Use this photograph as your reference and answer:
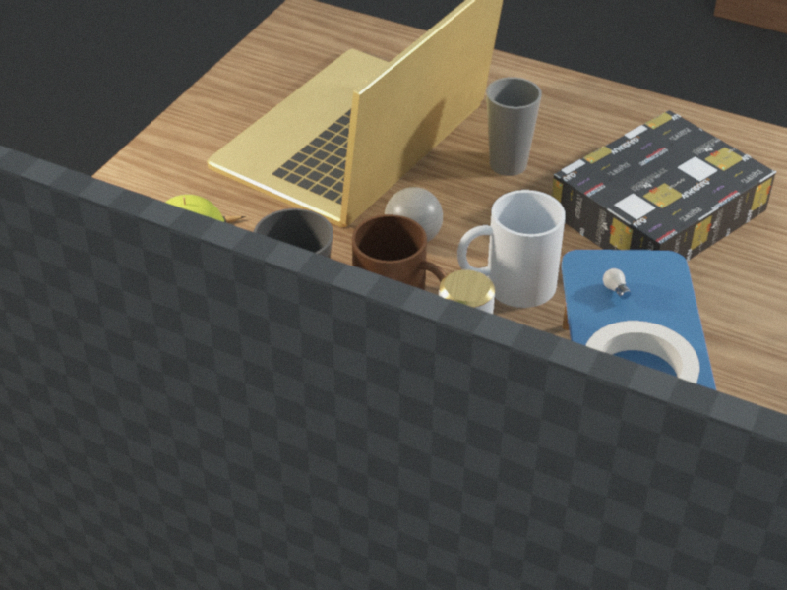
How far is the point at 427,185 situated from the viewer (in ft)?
5.244

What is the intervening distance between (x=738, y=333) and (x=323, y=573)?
2.066ft

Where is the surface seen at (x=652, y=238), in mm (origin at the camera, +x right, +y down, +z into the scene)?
(283, -62, 1436)

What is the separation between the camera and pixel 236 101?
1.726m

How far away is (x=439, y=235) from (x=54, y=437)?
0.616 m

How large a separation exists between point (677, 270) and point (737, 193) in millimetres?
200

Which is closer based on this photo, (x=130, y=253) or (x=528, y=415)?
(x=528, y=415)

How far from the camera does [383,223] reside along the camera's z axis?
4.606ft

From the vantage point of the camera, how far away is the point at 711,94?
112.46 inches

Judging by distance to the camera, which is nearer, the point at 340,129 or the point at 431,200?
the point at 431,200

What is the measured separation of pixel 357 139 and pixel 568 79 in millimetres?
444

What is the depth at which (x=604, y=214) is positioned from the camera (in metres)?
1.482

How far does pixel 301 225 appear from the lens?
1.404 metres

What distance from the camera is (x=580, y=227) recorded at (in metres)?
1.525

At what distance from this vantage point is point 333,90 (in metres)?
1.725

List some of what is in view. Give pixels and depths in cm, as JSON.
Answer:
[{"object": "laptop", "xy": [382, 119], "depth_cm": 147.2}, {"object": "ball", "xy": [417, 208], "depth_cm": 146.9}]

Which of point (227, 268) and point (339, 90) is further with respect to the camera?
point (339, 90)

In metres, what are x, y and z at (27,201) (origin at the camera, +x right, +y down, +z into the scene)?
(-0.238, -0.061, 0.856)
